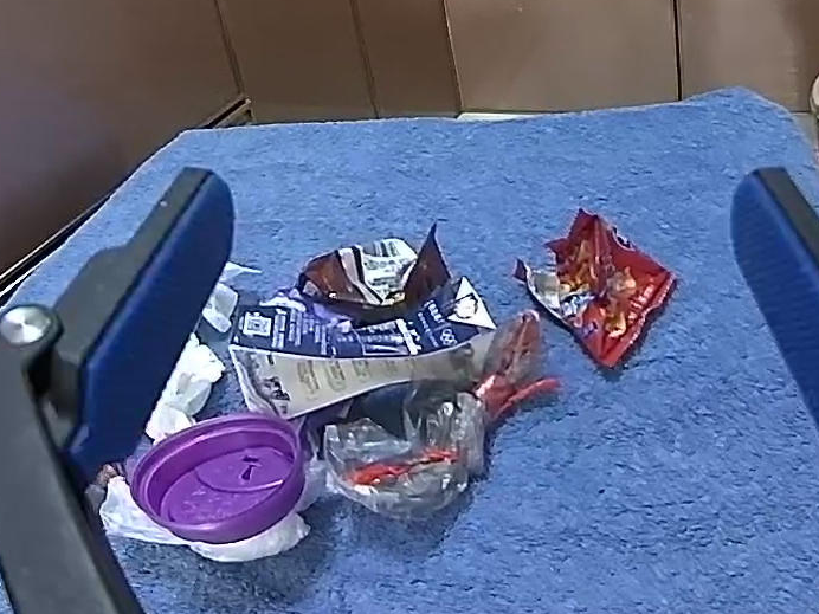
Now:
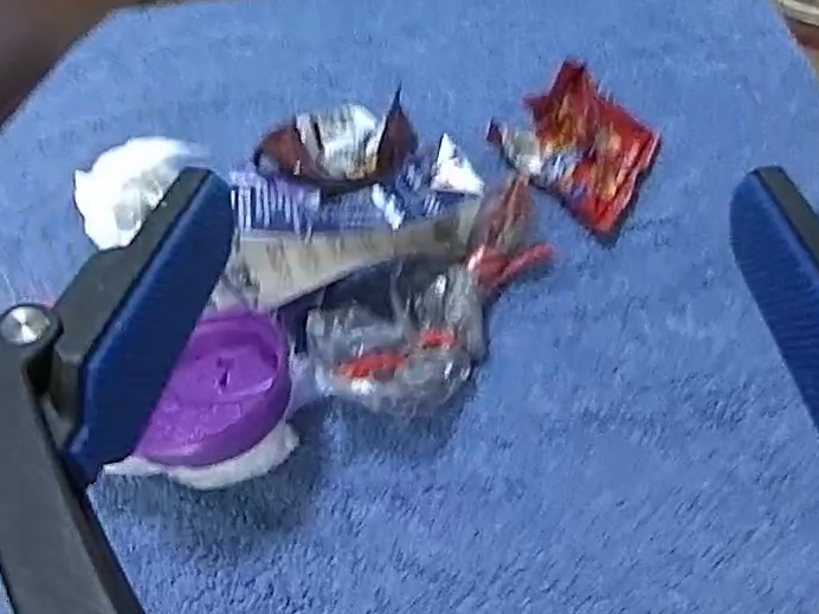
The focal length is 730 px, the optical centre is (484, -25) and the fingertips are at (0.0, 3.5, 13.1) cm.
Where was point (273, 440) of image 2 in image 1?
[284, 527]
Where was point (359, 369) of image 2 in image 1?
[366, 476]
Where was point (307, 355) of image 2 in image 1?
[322, 460]
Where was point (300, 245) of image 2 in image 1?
[327, 365]
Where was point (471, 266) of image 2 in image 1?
[480, 393]
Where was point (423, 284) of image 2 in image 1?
[433, 407]
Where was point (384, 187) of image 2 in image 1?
[407, 319]
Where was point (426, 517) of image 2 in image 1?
[409, 604]
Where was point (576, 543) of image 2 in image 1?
out of view
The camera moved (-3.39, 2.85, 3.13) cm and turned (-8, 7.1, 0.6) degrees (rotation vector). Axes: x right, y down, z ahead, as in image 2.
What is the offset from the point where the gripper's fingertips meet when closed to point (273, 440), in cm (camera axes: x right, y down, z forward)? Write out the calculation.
Match in image 1: (284, 527)
Lens distortion: too large to triangulate
Depth ≈ 21.9 cm
Right of the camera ≈ -7.7 cm
Down from the camera ≈ 17.0 cm
From the fingertips = (right, down, depth) − fingertips = (-7.7, 17.0, 21.9) − (0.0, 3.5, 13.1) = (-7.7, 13.5, 8.8) cm
Between the fingers? no
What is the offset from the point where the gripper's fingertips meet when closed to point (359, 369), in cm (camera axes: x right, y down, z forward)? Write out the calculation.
Match in image 1: (366, 476)
Lens distortion: too large to triangulate
Depth ≈ 23.8 cm
Right of the camera ≈ -4.6 cm
Down from the camera ≈ 14.6 cm
From the fingertips = (right, down, depth) − fingertips = (-4.6, 14.6, 23.8) − (0.0, 3.5, 13.1) = (-4.6, 11.1, 10.7) cm
Between the fingers? no
